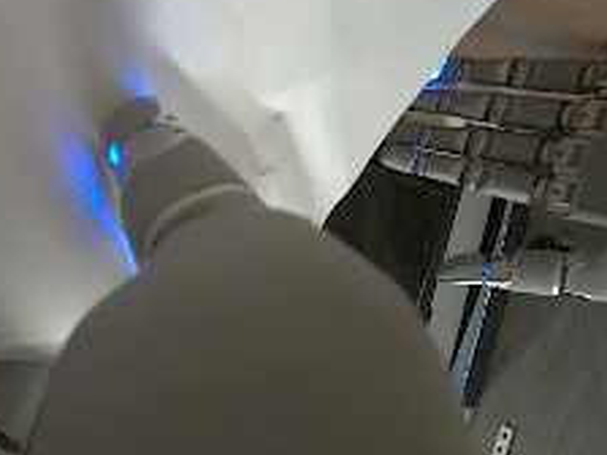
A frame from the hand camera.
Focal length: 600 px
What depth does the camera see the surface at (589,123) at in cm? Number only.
45.2
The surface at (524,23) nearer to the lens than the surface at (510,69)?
no
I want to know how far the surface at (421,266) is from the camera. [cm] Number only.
111.7
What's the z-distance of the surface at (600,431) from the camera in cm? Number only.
204.2
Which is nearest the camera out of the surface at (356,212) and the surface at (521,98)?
surface at (521,98)
